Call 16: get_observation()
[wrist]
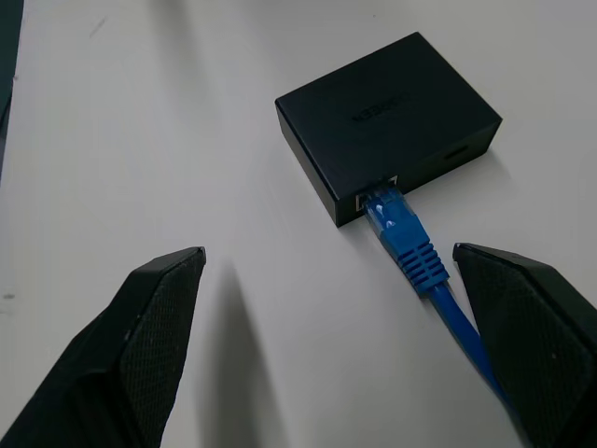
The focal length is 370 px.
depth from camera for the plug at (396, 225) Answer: 0.105 m.
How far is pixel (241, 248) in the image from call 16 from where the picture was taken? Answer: 0.122 m.
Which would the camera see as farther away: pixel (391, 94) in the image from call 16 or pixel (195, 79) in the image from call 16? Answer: Pixel (195, 79) in the image from call 16.
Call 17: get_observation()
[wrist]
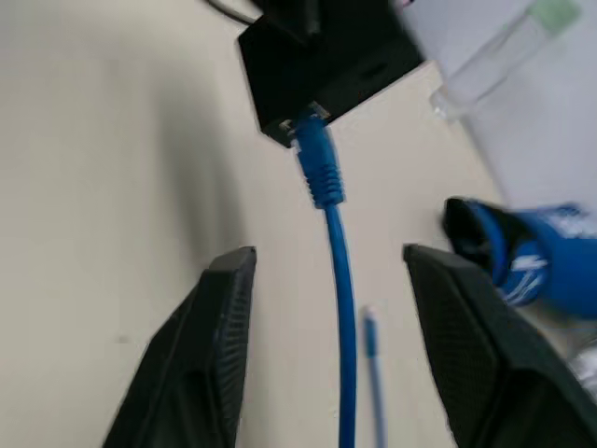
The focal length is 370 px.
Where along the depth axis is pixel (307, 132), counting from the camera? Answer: 0.155 m.
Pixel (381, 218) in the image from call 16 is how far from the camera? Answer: 0.107 m.
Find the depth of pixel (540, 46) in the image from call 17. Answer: 0.501 m.
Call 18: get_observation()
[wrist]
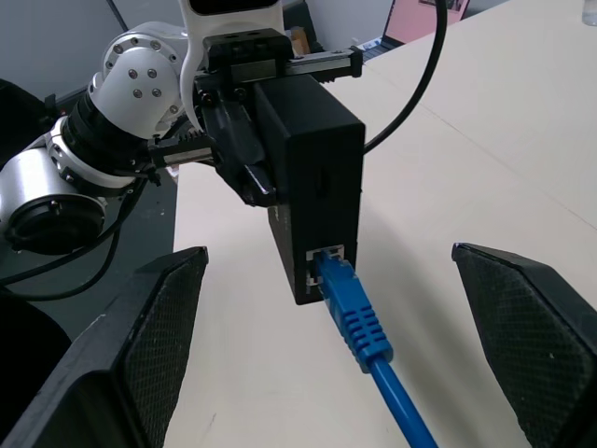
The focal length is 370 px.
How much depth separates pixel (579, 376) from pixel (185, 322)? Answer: 0.026 m.
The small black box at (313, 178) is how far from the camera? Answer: 0.106 m.
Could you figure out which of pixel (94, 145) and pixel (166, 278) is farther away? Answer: Pixel (94, 145).
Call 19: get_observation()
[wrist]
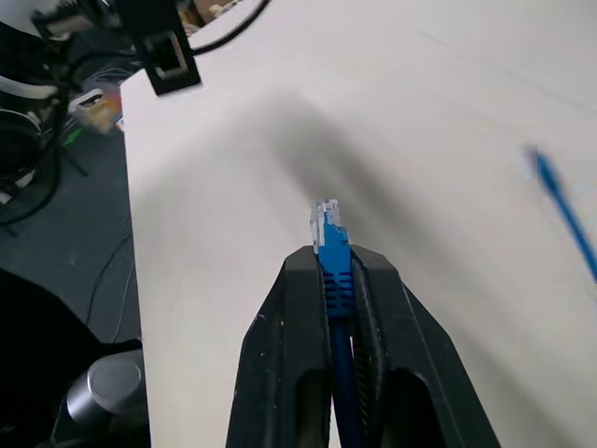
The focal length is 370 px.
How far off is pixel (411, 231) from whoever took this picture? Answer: 0.260 m.
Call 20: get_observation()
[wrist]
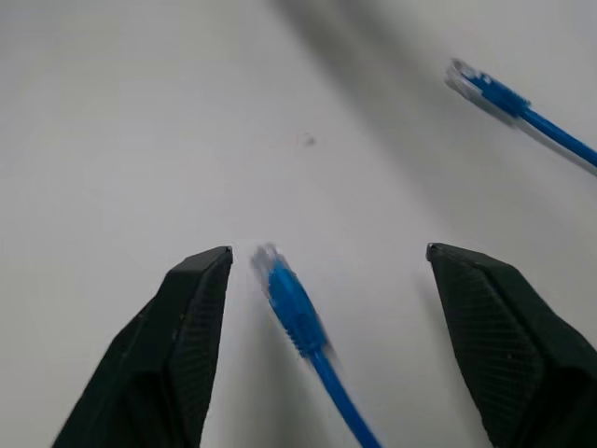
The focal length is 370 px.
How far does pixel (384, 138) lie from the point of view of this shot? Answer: 0.173 m.
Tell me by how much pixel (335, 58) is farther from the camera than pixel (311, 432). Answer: 0.085 m.
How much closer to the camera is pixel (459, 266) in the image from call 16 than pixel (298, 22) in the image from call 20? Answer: 0.124 m.
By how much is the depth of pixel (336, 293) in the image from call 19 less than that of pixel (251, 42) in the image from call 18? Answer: 0.068 m.
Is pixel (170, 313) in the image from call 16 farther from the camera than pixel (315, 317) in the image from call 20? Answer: Nope.
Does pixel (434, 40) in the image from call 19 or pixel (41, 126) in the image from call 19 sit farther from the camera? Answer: Pixel (434, 40) in the image from call 19.
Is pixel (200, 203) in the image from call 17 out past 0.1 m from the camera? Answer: Yep.
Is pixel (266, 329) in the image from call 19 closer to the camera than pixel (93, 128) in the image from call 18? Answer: Yep.
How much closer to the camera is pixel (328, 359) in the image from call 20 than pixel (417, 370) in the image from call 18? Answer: 0.133 m.
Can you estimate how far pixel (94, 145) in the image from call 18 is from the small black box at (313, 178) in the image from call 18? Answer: 0.199 m.
